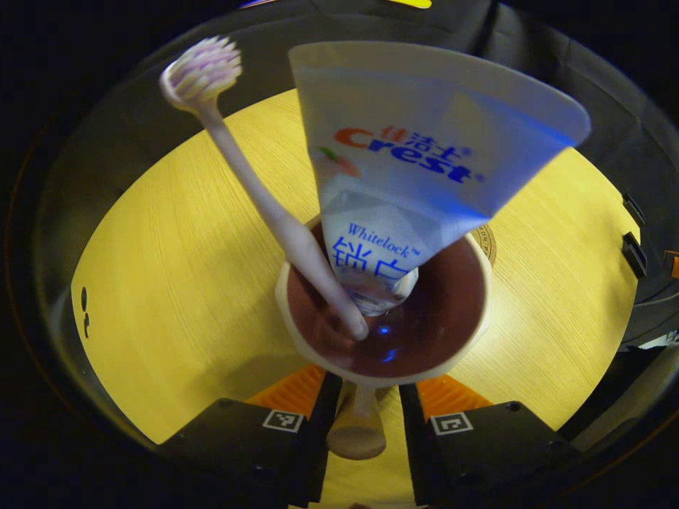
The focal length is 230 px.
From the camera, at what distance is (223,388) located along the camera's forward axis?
0.453 feet

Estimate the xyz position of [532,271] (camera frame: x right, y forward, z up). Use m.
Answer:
(0.173, 0.149, -0.017)

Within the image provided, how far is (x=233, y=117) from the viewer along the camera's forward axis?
0.296m

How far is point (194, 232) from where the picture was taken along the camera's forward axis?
0.200 m

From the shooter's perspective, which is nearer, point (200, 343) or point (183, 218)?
point (200, 343)

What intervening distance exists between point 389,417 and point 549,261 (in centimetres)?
21.5

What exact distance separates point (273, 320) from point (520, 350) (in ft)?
0.660

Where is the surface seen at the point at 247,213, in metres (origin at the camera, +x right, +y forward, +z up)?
(-0.089, 0.202, 0.044)

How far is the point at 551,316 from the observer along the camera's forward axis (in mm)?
129

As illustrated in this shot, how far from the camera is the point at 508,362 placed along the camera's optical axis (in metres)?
0.122

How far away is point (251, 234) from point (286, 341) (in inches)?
4.21

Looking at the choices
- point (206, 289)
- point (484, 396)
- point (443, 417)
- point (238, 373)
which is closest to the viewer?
point (443, 417)

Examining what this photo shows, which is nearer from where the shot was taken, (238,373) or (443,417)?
(443,417)

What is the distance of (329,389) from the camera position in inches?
3.76

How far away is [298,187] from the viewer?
0.211 meters

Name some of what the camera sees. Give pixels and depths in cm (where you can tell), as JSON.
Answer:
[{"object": "cup", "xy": [382, 310]}, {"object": "wooden table", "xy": [185, 268], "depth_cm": 18.3}]

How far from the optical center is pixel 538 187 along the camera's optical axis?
0.185 metres

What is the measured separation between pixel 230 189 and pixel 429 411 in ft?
0.874
